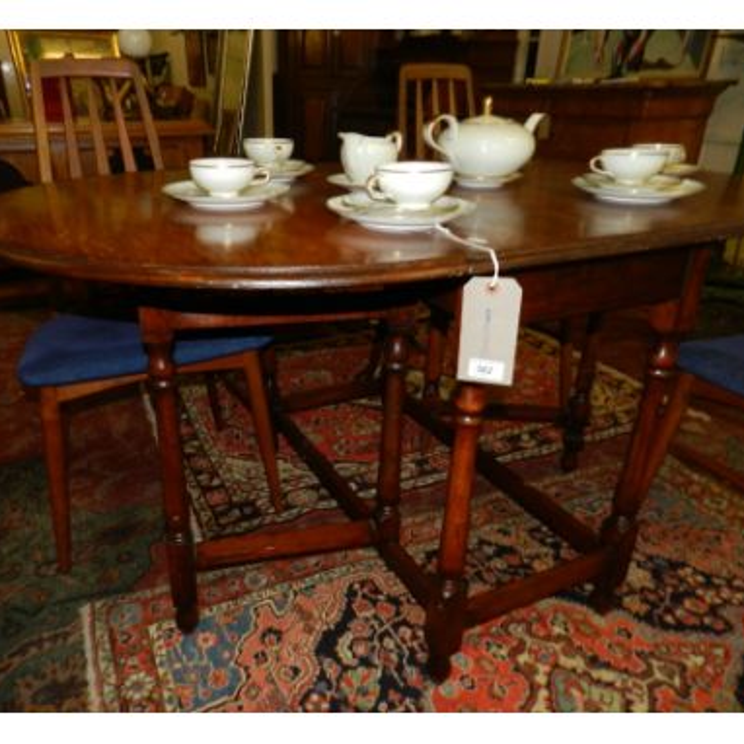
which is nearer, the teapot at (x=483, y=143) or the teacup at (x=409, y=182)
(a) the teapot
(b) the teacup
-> b
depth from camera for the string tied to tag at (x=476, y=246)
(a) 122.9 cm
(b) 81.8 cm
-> b
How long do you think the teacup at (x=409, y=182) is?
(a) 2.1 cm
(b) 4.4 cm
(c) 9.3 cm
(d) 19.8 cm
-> c
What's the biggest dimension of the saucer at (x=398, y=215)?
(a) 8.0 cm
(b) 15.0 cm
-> b
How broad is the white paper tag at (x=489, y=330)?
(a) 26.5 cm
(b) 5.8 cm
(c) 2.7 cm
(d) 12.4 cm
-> b
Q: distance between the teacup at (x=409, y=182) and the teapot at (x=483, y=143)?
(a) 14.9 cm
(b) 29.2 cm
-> b
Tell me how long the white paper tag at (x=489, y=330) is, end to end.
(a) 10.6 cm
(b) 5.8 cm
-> a
